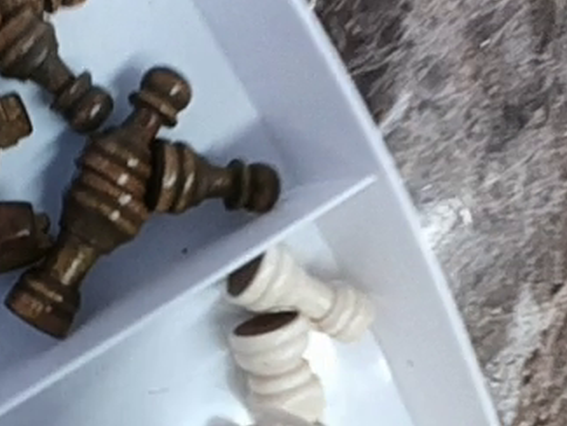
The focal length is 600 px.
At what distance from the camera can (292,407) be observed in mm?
122

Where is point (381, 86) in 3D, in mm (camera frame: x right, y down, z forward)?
(25, -32, 151)

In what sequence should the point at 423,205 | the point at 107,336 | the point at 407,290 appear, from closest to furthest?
1. the point at 107,336
2. the point at 407,290
3. the point at 423,205

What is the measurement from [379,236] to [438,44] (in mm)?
69

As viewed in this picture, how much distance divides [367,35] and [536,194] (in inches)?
2.75

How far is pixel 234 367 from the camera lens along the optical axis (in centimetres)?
12.8

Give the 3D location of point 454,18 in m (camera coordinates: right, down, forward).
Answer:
(0.050, -0.055, 0.161)

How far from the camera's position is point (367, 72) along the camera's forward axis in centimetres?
14.9

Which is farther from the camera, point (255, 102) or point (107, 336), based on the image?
point (255, 102)

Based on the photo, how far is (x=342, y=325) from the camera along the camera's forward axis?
130 millimetres

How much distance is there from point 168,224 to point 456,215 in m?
0.08

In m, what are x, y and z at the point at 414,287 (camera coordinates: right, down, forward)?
(0.026, 0.014, 0.117)

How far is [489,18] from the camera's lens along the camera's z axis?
16.7cm

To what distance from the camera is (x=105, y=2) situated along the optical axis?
0.400 feet

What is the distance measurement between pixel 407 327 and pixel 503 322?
0.05 meters

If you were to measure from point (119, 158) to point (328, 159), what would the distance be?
41mm

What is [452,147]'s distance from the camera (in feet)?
0.52

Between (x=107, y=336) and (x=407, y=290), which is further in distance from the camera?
(x=407, y=290)

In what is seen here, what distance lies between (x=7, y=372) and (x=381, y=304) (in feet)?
0.27

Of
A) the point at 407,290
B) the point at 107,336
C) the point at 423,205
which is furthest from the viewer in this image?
the point at 423,205

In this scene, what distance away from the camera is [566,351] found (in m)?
0.18

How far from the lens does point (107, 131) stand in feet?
0.37

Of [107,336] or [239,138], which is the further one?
[239,138]
